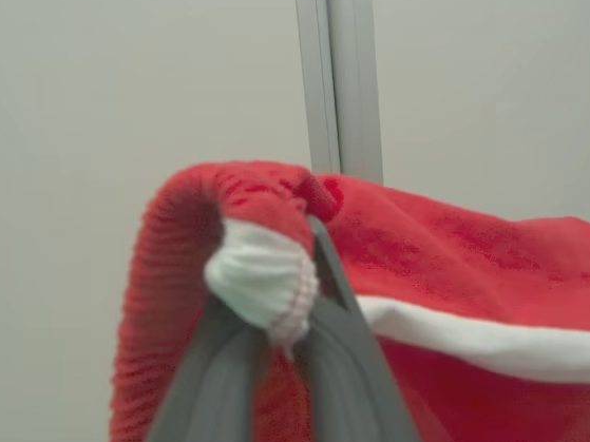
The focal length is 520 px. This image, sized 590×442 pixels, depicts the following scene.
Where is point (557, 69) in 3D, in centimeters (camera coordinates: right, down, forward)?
(25.8, -14.9, 50.4)

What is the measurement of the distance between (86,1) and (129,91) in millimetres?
66

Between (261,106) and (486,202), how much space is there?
24.2 cm

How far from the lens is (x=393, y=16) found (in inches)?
17.12

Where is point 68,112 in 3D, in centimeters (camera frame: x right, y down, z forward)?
(-15.7, -7.5, 35.5)

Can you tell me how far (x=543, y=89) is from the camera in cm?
50.2

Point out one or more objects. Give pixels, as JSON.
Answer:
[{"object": "garment", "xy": [546, 402]}]

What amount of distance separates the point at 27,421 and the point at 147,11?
310 millimetres

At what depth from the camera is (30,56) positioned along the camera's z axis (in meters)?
0.34

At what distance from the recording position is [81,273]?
37.6 cm

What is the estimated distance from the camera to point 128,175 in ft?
1.23

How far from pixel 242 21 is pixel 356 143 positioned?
5.40 inches

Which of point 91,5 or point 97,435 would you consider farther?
point 97,435

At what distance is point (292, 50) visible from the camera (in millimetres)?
407

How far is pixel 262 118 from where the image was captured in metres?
0.41

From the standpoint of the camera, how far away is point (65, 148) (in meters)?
0.36

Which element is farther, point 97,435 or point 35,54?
point 97,435
